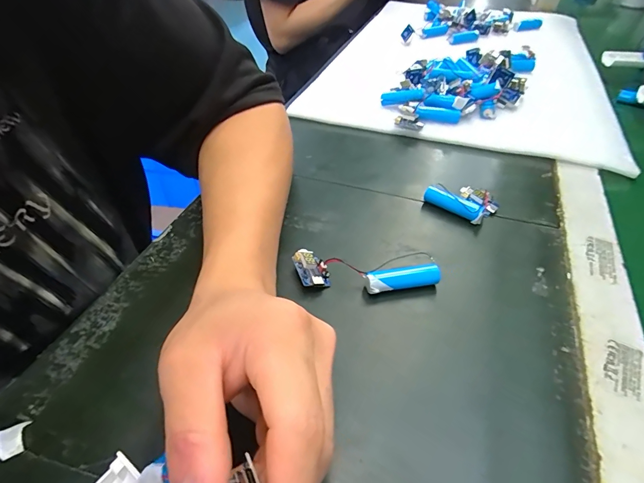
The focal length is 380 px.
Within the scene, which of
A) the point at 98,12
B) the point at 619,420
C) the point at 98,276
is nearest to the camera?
the point at 619,420

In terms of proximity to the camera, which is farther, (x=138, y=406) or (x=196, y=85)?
(x=196, y=85)

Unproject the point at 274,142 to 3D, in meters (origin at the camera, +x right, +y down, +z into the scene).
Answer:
(-0.038, -0.080, 0.307)

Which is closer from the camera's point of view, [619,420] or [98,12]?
[619,420]

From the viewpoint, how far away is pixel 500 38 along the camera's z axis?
674 millimetres

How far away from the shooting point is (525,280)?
0.887ft

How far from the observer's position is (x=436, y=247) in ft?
0.97

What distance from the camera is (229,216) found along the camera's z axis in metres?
0.25

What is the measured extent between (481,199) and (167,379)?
0.27 metres

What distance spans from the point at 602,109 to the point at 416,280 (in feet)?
1.32

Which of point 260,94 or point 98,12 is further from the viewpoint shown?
point 260,94

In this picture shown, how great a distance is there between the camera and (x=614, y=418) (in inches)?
7.89

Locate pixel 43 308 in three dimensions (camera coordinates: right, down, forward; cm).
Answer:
(-20.2, 4.9, 27.7)

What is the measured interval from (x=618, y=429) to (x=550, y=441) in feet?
0.12

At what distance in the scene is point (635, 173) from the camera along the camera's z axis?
0.37 m

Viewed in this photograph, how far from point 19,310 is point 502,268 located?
339 millimetres

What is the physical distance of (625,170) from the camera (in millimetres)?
375

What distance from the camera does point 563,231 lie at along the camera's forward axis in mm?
304

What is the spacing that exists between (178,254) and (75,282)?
0.08 m

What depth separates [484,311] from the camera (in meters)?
0.25

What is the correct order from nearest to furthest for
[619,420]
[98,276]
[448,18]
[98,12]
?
[619,420]
[98,12]
[98,276]
[448,18]

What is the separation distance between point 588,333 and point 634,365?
27mm

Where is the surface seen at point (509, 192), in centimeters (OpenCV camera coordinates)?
(17.3, -4.5, 35.1)
